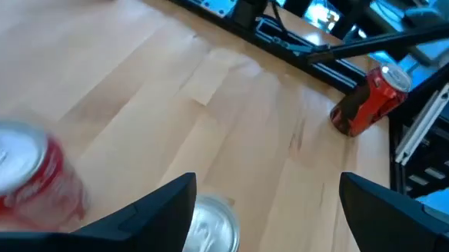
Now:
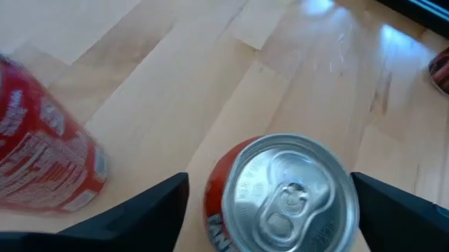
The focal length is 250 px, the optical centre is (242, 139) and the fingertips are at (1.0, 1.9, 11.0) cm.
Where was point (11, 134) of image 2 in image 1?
[48, 177]
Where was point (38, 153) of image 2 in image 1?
[57, 189]
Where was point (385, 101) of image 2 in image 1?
[300, 140]
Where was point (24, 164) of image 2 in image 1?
[50, 196]
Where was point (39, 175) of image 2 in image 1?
[55, 203]
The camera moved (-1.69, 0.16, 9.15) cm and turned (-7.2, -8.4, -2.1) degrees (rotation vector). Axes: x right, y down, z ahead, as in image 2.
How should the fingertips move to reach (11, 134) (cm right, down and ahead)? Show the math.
Same point in image 1: (48, 177)
Lens distortion: small
With the camera's turn undone = (48, 177) rotated by (7.2, 8.4, 2.1) degrees = (102, 137)
Shift in x = 102 - 11 = 91 px
Pixels from centre = 102 - 242 = -140 px
Depth = (focal length * move right - pixels from centre * move ahead) / shift = (250 * (-1.69) - (-140) * 9.15) / 91 = (-422.5 - (-1281)) / 91 = 858.5 / 91 = 9.4 cm
Right of the camera ≈ -8.9 cm
Down from the camera ≈ -0.2 cm
From the fingertips = (right, down, depth) - fingertips = (-8.9, -0.2, 9.4) - (1.0, 1.9, 11.0) = (-9.9, -2.1, -1.6) cm
If I closed now, would that point be between the fingertips? no
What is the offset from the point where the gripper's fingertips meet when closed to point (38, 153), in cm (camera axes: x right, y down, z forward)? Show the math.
Same point in image 1: (57, 189)
Lens distortion: small
With the camera's turn undone = (57, 189) rotated by (7.2, 8.4, 2.1) degrees = (110, 149)
Shift in x = 110 - 38 = 72 px
Pixels from centre = 110 - 242 = -132 px
Depth = (focal length * move right - pixels from centre * move ahead) / shift = (250 * (-1.69) - (-132) * 9.15) / 72 = (-422.5 - (-1207.8)) / 72 = 785.3 / 72 = 10.9 cm
Right of the camera = (x - centre x) * depth / focal length = (38 - 242) * 10.9 / 250 = -8.9 cm
Down from the camera = (y - centre y) * depth / focal length = (153 - 139) * 10.9 / 250 = 0.6 cm
From the fingertips = (right, down, depth) - fingertips = (-8.9, 0.6, 10.9) - (1.0, 1.9, 11.0) = (-9.9, -1.3, -0.1) cm
If I closed now, would that point be between the fingertips? no
